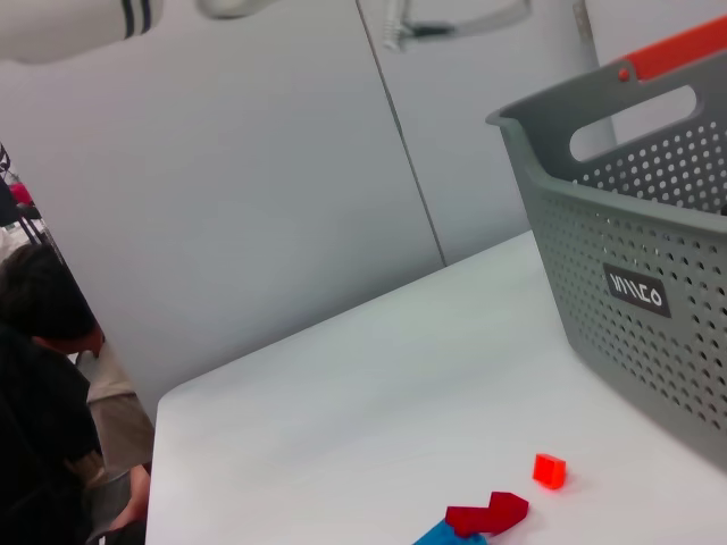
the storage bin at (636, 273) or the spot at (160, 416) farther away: the spot at (160, 416)
